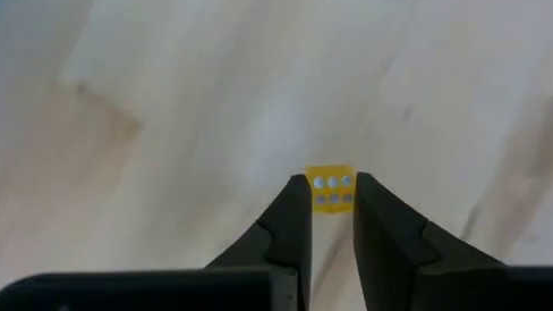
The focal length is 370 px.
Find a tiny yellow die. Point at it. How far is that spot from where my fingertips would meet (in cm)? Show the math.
Where the fingertips would meet: pixel (338, 196), depth ≈ 10.9 cm
Tiny yellow die: pixel (331, 191), depth ≈ 10.6 cm
Forward = object depth − fingertip depth = 10.6 − 10.9 = -0.3 cm
Right of the fingertips ≈ -0.2 cm
Down from the fingertips ≈ -0.2 cm
Total distance = √(forward² + right² + down²) = √((-0.3)² + (-0.2)² + (-0.2)²) = 0.4 cm
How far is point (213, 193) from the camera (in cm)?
14.7
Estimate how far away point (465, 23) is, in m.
0.146
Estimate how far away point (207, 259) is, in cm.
14.5
